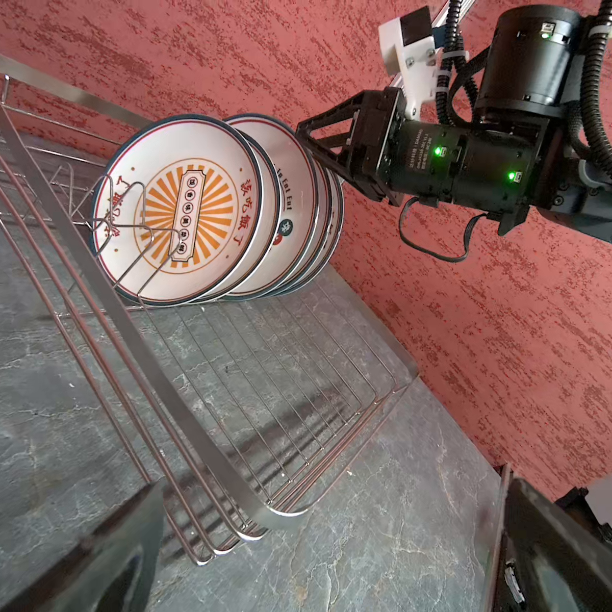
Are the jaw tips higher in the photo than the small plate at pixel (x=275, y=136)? no
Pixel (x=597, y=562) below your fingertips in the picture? yes
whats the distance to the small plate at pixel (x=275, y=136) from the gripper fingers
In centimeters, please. about 37 centimeters
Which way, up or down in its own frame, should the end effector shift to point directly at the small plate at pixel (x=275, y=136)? up
